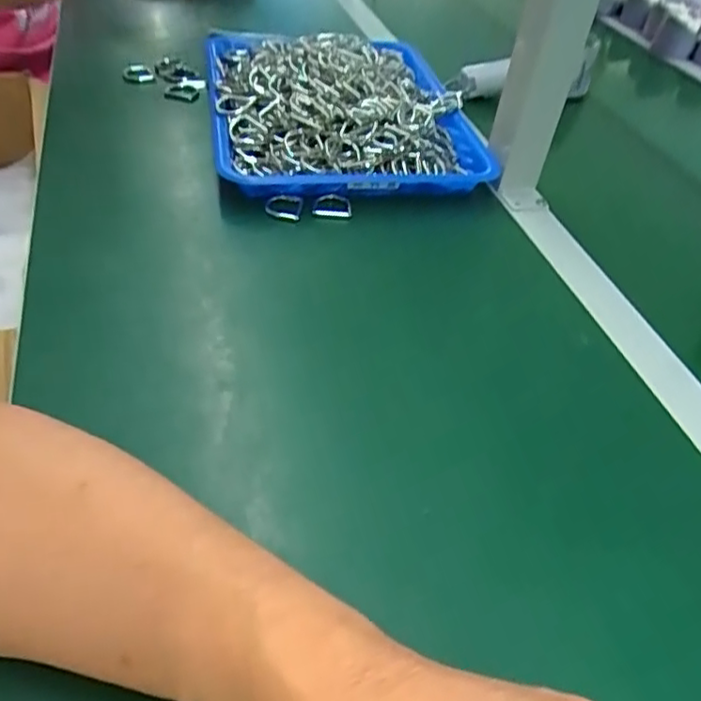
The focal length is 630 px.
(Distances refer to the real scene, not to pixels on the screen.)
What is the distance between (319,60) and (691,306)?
0.61 meters

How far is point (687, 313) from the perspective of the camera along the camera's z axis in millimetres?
867

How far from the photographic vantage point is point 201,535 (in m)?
0.24

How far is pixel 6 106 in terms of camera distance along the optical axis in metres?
0.65

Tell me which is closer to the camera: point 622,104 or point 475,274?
point 475,274

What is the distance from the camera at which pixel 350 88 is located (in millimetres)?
583

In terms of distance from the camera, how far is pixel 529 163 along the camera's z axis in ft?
1.83

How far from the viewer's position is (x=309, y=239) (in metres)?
0.51

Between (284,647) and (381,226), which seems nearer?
(284,647)

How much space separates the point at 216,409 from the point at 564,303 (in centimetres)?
26.6

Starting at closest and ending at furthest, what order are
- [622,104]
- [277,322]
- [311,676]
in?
[311,676], [277,322], [622,104]

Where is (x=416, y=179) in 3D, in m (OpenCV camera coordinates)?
(0.057, -0.148, 0.542)

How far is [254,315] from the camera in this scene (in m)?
0.43

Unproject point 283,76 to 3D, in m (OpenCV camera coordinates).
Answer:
(-0.064, -0.262, 0.600)

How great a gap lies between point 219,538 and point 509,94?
0.45 metres

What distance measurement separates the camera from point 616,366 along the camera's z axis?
431 millimetres

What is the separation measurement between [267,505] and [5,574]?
0.449 feet

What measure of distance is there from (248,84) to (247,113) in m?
0.04

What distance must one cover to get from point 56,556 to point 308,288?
0.28 metres

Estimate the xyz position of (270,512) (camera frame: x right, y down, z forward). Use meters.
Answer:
(-0.043, 0.087, 0.337)

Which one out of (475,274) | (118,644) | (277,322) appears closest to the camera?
(118,644)

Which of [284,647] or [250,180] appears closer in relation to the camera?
[284,647]

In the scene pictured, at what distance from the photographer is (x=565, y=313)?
461mm
